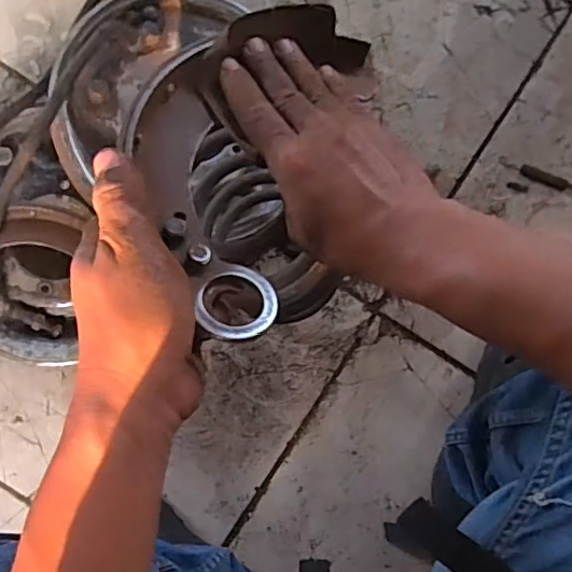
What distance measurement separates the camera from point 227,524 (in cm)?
65.5

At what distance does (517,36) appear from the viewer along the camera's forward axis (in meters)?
0.748

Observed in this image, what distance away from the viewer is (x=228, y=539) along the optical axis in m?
0.653

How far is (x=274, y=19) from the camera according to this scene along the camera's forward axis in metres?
0.389

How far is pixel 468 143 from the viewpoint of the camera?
0.724m

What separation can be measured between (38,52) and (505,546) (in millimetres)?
693

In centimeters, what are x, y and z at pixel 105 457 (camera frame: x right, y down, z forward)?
(-7.5, 7.2, 23.8)

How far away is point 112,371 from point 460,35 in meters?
0.644

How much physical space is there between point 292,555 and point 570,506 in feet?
1.335

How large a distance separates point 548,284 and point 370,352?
42.3 centimetres

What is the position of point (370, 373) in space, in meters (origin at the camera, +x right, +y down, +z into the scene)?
(0.096, 0.106, 0.696)

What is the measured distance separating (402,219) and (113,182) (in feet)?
0.473

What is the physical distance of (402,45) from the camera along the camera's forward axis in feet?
2.405

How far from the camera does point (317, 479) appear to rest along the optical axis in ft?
2.204

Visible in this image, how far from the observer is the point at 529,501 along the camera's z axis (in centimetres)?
35.1

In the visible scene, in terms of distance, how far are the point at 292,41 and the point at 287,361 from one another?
375 mm

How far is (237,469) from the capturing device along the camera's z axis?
66.9cm

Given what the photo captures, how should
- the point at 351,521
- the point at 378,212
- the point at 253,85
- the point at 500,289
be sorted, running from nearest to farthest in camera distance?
the point at 500,289, the point at 378,212, the point at 253,85, the point at 351,521

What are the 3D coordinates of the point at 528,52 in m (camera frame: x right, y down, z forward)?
(0.269, -0.250, 0.746)

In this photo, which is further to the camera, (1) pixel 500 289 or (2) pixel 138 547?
(1) pixel 500 289

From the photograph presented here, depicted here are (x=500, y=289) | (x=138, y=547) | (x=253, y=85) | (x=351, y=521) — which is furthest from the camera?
(x=351, y=521)

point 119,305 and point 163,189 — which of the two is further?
point 163,189
